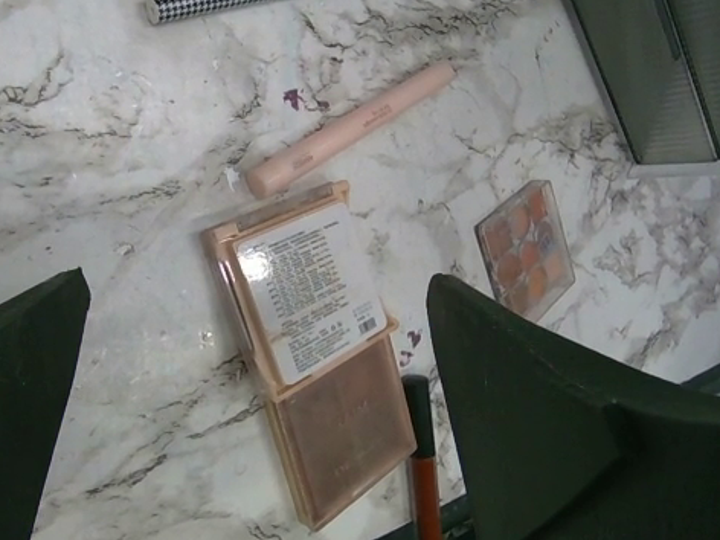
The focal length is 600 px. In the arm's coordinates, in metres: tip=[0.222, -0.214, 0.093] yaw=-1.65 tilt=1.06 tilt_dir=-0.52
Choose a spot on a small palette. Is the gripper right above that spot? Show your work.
Small palette: at (519, 238)
Going straight down, the gripper lands at: (128, 271)
Gap right in the picture ~ 0.230 m
Gap up in the picture ~ 0.010 m
Picture right, in the arm's axes = (cos(yaw), sin(yaw)) = (cos(-1.65), sin(-1.65)) = (-0.079, -0.997)
Picture up, in the arm's axes = (-sin(yaw), cos(yaw)) = (0.997, -0.079)
Move = gap right * picture right + gap up * picture up = 0.230 * (-0.079, -0.997) + 0.010 * (0.997, -0.079) = (-0.008, -0.230) m
New position = tip + move = (0.222, -0.214) + (-0.008, -0.230) = (0.214, -0.444) m
Length of the move = sqrt((-0.008)**2 + (-0.230)**2) = 0.230 m
Lined up (within 0.02 m)? 0.230 >= 0.02, so no
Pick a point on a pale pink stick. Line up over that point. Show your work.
Pale pink stick: at (269, 177)
Going straight down, the gripper lands at: (128, 271)
Gap right in the picture ~ 0.053 m
Gap up in the picture ~ 0.036 m
Picture right, in the arm's axes = (cos(yaw), sin(yaw)) = (cos(-1.65), sin(-1.65)) = (-0.079, -0.997)
Picture up, in the arm's axes = (-sin(yaw), cos(yaw)) = (0.997, -0.079)
Move = gap right * picture right + gap up * picture up = 0.053 * (-0.079, -0.997) + 0.036 * (0.997, -0.079) = (0.032, -0.056) m
New position = tip + move = (0.222, -0.214) + (0.032, -0.056) = (0.254, -0.270) m
Length of the move = sqrt(0.032**2 + (-0.056)**2) = 0.064 m
Lined up before the move (within 0.02 m)? 0.064 >= 0.02, so no
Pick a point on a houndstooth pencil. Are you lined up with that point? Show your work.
Houndstooth pencil: at (171, 6)
Going straight down, the gripper lands at: (128, 271)
Gap right in the picture ~ 0.011 m
Gap up in the picture ~ 0.096 m
Picture right, in the arm's axes = (cos(yaw), sin(yaw)) = (cos(-1.65), sin(-1.65)) = (-0.079, -0.997)
Picture up, in the arm's axes = (-sin(yaw), cos(yaw)) = (0.997, -0.079)
Move = gap right * picture right + gap up * picture up = 0.011 * (-0.079, -0.997) + 0.096 * (0.997, -0.079) = (0.095, -0.019) m
New position = tip + move = (0.222, -0.214) + (0.095, -0.019) = (0.317, -0.233) m
Length of the move = sqrt(0.095**2 + (-0.019)**2) = 0.097 m
Lined up (within 0.02 m)? 0.097 >= 0.02, so no
